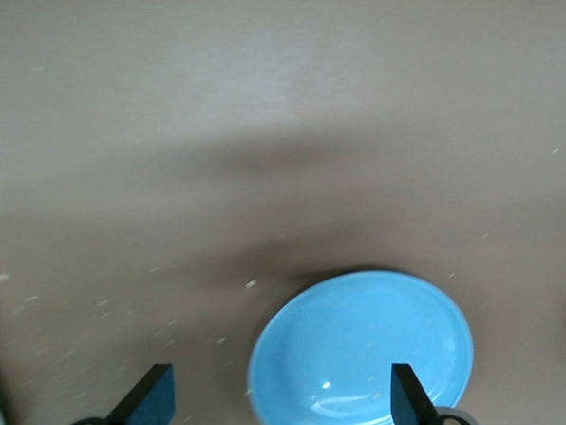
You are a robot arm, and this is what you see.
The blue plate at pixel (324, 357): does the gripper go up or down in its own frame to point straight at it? down
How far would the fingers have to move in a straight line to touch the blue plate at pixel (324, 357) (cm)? roughly 18.2 cm
